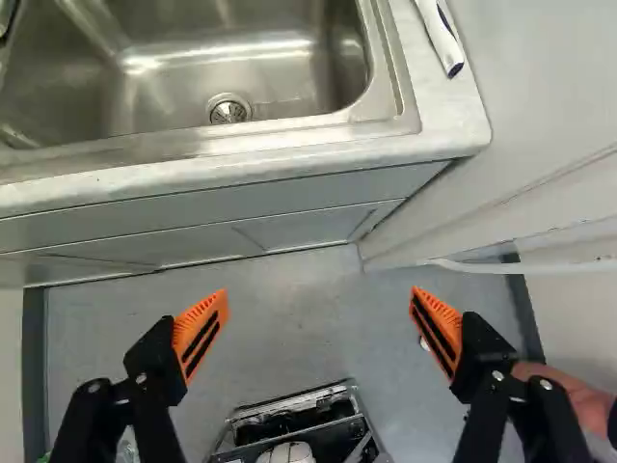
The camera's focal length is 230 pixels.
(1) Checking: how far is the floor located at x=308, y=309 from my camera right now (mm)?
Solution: 1115
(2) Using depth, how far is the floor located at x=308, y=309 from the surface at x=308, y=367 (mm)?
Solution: 262
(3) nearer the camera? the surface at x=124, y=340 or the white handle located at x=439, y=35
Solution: white handle located at x=439, y=35
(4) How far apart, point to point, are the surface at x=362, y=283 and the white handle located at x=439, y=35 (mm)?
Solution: 978
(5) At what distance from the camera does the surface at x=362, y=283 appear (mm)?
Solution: 1147
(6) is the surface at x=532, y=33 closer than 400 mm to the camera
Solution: Yes
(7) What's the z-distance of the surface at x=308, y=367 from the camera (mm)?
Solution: 1073
